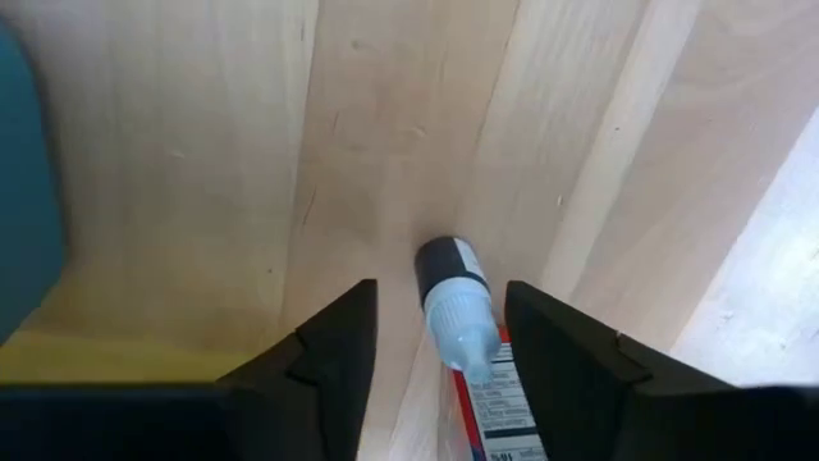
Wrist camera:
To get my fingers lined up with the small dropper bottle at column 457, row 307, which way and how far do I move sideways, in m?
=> About 0.001 metres to the right, I think.
